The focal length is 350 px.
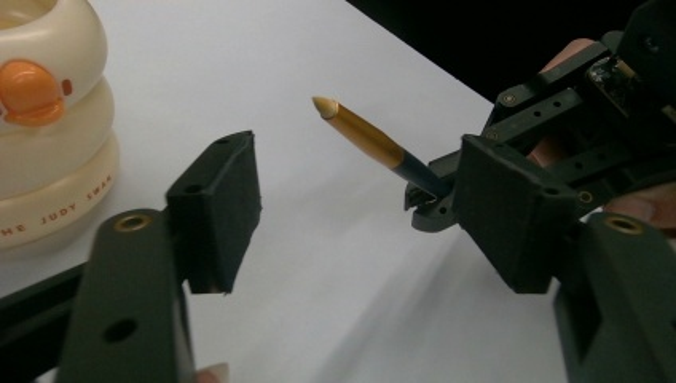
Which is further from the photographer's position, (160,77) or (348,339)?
(160,77)

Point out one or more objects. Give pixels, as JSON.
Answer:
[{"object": "pencil", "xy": [375, 139]}]

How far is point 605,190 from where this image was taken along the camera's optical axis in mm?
141

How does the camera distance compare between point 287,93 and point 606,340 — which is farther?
point 287,93

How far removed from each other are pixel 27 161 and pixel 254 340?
0.400ft

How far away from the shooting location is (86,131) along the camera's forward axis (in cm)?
15.1

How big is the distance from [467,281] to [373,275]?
0.247 ft

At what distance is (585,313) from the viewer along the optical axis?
0.230 ft

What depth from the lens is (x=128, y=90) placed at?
255 mm

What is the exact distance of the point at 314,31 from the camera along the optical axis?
441 millimetres

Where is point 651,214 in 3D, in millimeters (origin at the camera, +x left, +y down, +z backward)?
(-126, 9, -138)

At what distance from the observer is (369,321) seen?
0.654 feet

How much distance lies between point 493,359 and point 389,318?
7.2 centimetres

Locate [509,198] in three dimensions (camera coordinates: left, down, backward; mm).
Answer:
(-43, 2, -87)

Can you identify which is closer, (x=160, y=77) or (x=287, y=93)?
(x=160, y=77)

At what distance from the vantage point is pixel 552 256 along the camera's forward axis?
0.081m

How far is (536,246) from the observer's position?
81 millimetres

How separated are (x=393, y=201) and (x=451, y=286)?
7.6cm
